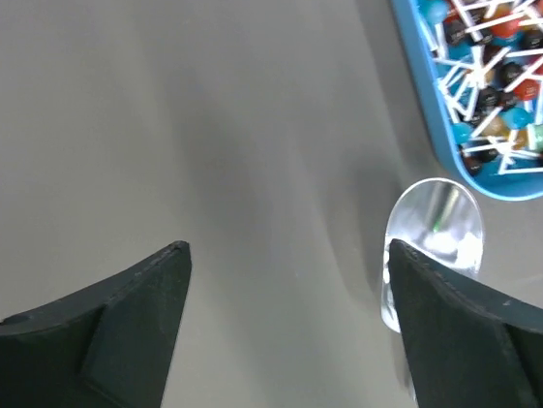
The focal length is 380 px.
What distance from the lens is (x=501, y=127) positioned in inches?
9.05

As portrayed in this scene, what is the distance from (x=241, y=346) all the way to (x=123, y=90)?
210 mm

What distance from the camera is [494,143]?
0.745 ft

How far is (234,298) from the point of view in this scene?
291 millimetres

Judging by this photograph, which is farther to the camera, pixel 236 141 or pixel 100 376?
pixel 236 141

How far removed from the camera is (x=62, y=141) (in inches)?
11.03

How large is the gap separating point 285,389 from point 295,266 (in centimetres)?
10.4

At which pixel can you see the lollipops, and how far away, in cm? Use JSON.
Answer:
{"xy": [498, 55], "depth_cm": 21.5}

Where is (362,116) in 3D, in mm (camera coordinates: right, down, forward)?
(62, -59, 254)

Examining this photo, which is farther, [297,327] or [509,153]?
[297,327]

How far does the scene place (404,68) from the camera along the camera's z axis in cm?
24.5

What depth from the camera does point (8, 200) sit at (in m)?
0.294

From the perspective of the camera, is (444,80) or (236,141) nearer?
(444,80)

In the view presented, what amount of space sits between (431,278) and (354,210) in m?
0.167

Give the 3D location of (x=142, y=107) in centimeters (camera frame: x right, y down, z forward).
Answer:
(-9.1, -6.8, 26.9)

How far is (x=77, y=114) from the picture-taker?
0.902 feet

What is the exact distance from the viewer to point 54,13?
0.859 feet

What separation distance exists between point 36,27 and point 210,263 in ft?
0.674
